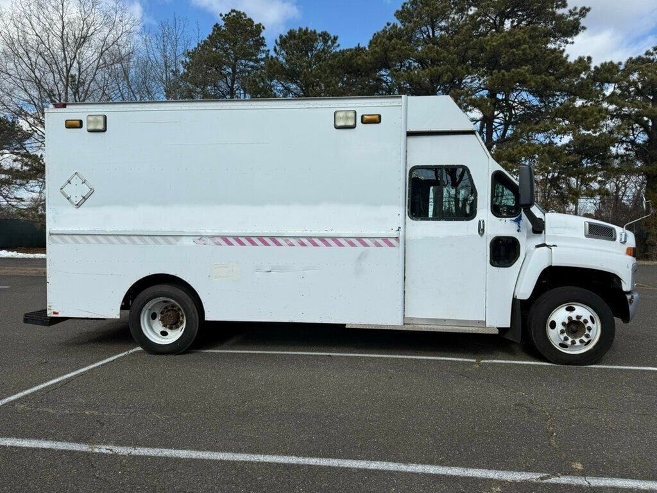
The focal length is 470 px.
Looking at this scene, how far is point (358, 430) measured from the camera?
3664 millimetres

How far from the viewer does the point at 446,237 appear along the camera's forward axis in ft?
17.2

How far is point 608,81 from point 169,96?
702 inches

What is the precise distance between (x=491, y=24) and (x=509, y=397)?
2064cm

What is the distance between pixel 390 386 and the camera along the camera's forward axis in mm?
4629

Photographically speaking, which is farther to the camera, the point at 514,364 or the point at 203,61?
the point at 203,61

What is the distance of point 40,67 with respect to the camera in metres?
19.0

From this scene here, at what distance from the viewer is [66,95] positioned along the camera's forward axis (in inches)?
736

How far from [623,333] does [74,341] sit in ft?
25.8

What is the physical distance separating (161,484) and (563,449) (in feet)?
9.07

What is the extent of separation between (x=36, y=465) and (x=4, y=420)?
0.99 metres

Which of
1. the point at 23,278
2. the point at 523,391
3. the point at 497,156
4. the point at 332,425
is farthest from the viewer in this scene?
the point at 497,156

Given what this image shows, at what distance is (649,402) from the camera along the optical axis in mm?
4207

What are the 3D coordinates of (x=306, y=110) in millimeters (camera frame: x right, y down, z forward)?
(-250, -1542, 5312)

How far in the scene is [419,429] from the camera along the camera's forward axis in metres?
3.68

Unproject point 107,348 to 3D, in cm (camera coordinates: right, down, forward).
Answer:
(-286, 132, 607)

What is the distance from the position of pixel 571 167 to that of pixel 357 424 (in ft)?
60.9

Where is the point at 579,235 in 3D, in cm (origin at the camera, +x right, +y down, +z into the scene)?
(277, -12, 519)

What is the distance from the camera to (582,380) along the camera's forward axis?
476 cm

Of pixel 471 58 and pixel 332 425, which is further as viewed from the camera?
pixel 471 58

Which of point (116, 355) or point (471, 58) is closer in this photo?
point (116, 355)

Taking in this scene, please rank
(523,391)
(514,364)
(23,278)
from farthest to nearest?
1. (23,278)
2. (514,364)
3. (523,391)

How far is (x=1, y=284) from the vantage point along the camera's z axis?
12.9 m
